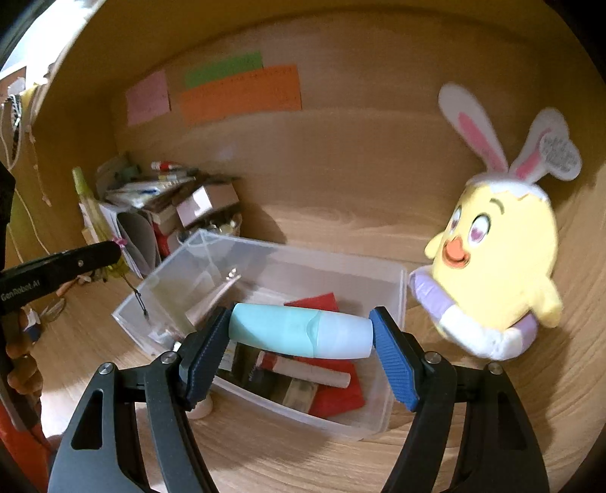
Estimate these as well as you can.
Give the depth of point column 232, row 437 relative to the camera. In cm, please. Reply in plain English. Relative to the camera, point column 232, row 437 sits at a depth of 15.6 cm.
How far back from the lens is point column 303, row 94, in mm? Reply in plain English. The camera sees point column 303, row 94 at a depth of 243 mm.
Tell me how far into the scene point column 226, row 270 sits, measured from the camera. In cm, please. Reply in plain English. In this image, the depth of point column 226, row 270 is roughly 31.6 cm.
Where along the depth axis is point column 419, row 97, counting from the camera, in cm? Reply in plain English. Point column 419, row 97 appears at a camera distance of 19.6 cm.
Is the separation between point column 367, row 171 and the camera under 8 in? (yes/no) No.
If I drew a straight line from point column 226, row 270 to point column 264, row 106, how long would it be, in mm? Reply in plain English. The distance of point column 226, row 270 from point column 264, row 106 is about 232 mm.
